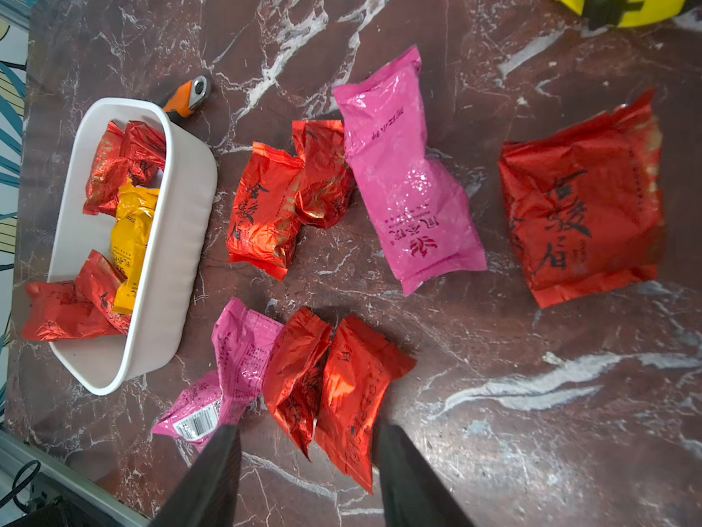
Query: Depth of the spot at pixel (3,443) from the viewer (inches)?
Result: I'd say 17.9 inches.
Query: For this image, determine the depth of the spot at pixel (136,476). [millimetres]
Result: About 322 millimetres from the camera.
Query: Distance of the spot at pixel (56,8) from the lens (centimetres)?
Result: Its depth is about 45.8 centimetres.
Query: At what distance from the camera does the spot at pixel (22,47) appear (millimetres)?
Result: The camera is 536 millimetres from the spot at pixel (22,47).
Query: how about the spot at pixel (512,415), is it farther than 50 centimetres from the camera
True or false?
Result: false
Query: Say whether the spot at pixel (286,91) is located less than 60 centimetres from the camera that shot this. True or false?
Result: true
